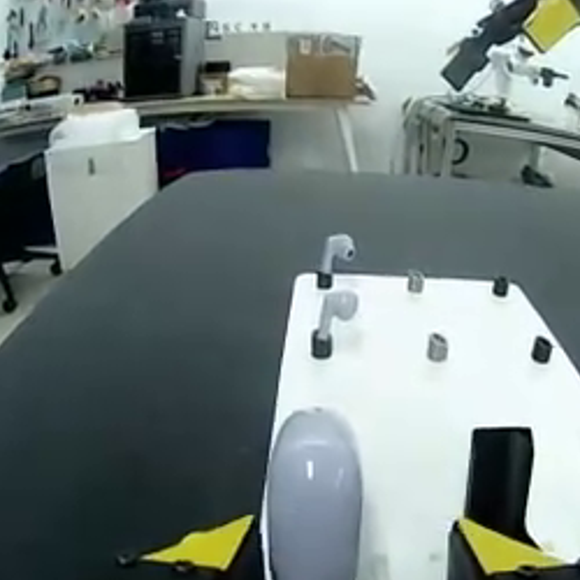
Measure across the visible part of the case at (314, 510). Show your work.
Real size ≈ 2.3 cm
Opposite edges: (265, 510), (363, 510)
Size in pixels = 363 - 265 = 98 px
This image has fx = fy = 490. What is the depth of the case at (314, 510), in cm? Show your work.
Distance from the camera = focal length * real size / size in pixels = 490 * 2.3 / 98 = 11.5 cm
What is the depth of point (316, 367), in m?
0.242
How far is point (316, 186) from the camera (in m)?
0.581
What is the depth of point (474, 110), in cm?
207.8
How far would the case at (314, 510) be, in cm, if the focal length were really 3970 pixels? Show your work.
Distance from the camera = focal length * real size / size in pixels = 3970 * 2.3 / 98 = 93.2 cm
